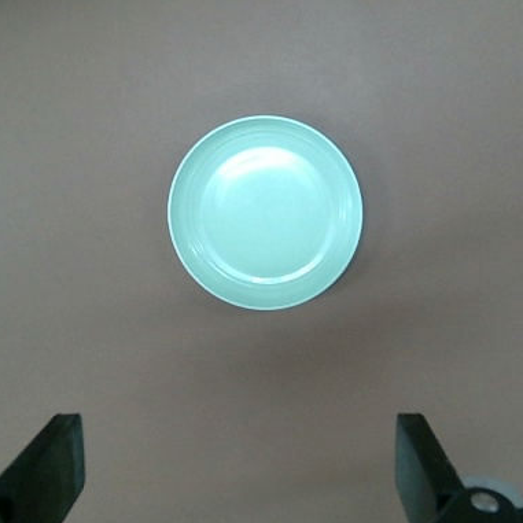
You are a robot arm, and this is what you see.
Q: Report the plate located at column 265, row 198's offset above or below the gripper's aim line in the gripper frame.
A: up by 5.5 centimetres
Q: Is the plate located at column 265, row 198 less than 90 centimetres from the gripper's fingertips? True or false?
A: true
